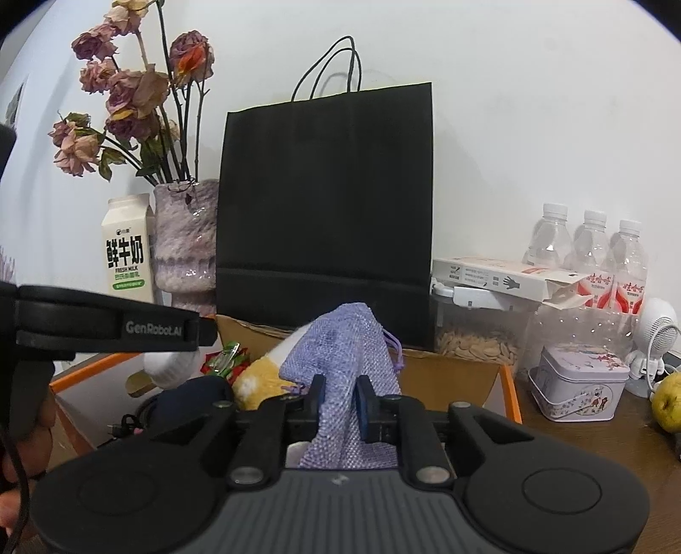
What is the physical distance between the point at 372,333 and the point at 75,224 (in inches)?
35.75

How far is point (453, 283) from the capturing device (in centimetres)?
30.3

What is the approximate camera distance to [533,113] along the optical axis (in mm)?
301

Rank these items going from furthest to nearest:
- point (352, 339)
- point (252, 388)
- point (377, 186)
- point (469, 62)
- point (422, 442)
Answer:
1. point (469, 62)
2. point (377, 186)
3. point (252, 388)
4. point (352, 339)
5. point (422, 442)

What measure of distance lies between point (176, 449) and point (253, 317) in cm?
31.3

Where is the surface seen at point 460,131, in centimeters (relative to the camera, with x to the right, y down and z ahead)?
(15.4, -22.8, 34.2)

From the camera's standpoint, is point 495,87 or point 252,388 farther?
point 495,87

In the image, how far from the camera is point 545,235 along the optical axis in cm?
32.5

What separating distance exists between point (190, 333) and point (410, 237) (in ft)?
0.712

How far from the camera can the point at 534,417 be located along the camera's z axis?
276mm

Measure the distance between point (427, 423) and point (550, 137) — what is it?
0.422 m

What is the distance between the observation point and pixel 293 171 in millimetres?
312

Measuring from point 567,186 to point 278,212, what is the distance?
1.211ft

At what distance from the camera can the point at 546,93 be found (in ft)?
0.932

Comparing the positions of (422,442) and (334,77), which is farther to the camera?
(334,77)

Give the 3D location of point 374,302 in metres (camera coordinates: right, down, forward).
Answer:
(0.033, -0.005, 0.313)

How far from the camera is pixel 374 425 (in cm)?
9.0

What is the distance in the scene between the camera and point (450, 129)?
34.5 cm

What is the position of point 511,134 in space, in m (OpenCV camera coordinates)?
(0.220, -0.224, 0.321)

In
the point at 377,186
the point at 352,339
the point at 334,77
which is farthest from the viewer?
the point at 334,77

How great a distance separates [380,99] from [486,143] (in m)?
0.167

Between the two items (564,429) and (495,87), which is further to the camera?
(495,87)

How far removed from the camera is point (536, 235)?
0.340m
